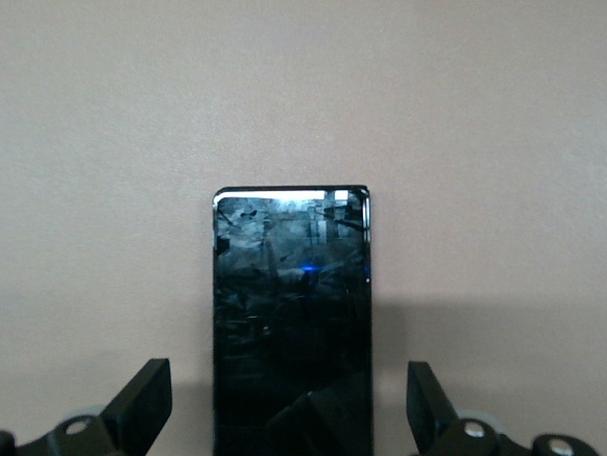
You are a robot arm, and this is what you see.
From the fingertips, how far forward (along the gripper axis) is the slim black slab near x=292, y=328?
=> 18 millimetres.
